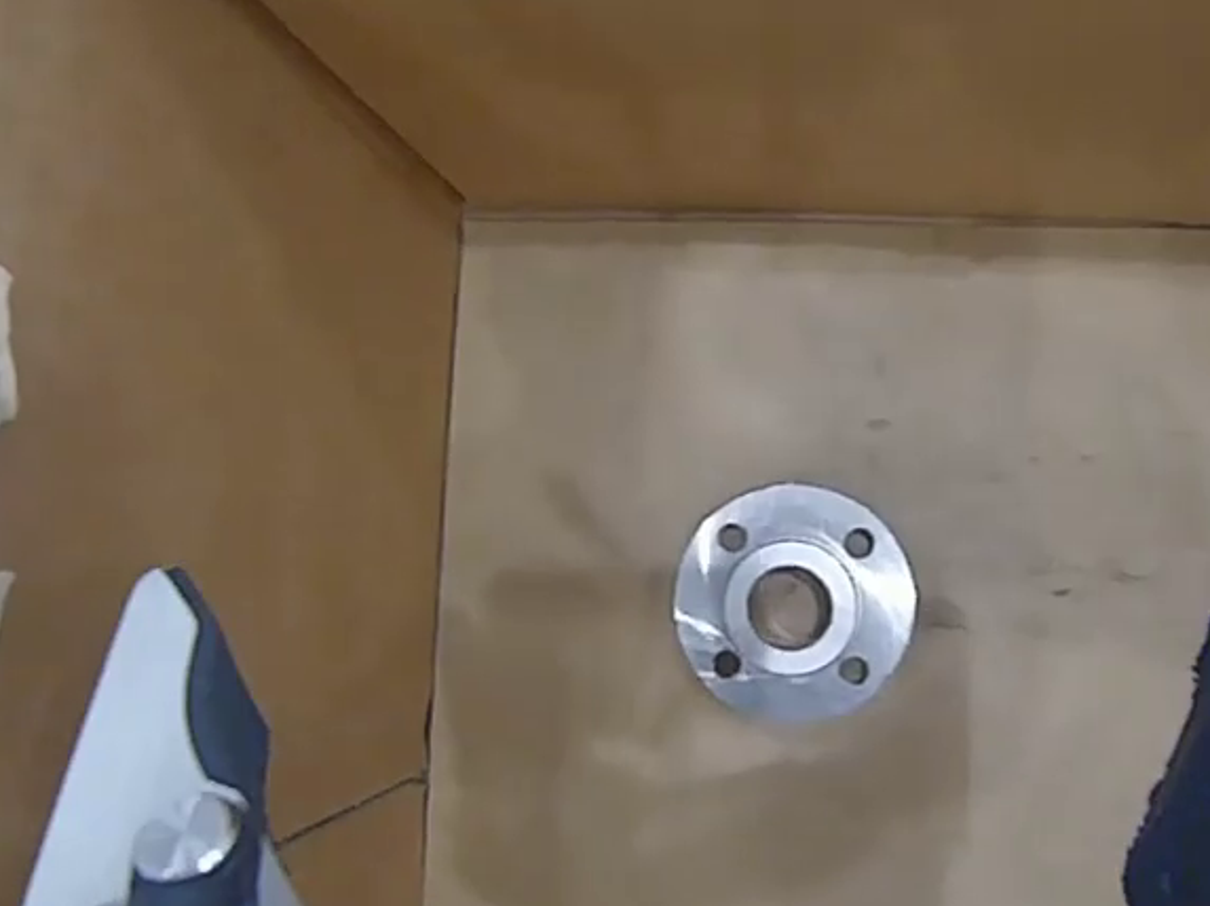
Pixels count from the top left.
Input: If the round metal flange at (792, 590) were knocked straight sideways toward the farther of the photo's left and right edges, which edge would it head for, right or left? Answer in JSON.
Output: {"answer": "left"}
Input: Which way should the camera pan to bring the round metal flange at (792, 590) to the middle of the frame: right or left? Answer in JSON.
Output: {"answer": "right"}
